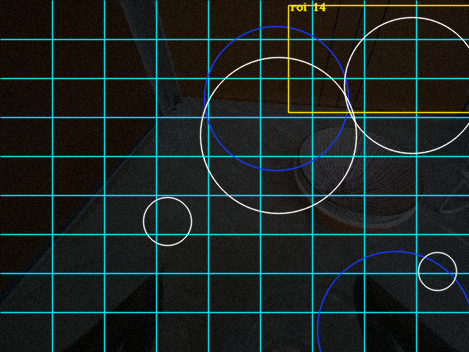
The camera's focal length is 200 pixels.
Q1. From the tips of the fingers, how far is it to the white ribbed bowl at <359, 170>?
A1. 19.4 centimetres

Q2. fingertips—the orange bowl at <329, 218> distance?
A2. 10.2 centimetres

